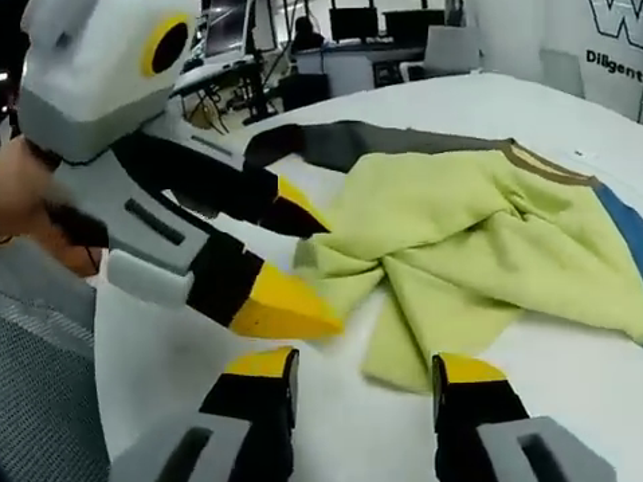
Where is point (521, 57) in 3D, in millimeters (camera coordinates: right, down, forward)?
(1525, -1451, 1447)

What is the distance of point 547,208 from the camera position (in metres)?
0.173

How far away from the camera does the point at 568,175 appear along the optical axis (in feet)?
0.729

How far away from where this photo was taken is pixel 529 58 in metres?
1.399

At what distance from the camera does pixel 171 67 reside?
9.4 cm

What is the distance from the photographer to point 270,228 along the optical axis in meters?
0.167

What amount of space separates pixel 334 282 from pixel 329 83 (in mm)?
2437

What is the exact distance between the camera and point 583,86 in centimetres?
105.5

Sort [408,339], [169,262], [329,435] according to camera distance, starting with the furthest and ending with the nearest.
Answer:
1. [408,339]
2. [329,435]
3. [169,262]

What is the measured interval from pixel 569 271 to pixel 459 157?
12.1 cm

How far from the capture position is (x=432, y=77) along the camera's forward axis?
1.768 meters

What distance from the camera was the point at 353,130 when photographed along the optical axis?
1.195 feet

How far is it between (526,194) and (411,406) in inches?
7.55

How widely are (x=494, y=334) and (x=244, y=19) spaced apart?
0.630 m

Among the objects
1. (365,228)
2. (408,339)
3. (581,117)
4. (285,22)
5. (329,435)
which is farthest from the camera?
(285,22)

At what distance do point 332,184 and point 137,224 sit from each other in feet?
0.718

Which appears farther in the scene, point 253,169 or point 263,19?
point 263,19

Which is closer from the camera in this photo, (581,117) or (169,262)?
(169,262)

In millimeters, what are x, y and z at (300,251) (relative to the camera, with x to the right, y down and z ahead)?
(-15, 8, 198)

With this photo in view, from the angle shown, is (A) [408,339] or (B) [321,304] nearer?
(B) [321,304]

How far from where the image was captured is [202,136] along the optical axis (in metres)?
0.144

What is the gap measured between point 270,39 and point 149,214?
6.650 meters

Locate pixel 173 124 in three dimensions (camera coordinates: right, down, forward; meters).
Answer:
(-0.083, -0.061, 0.130)
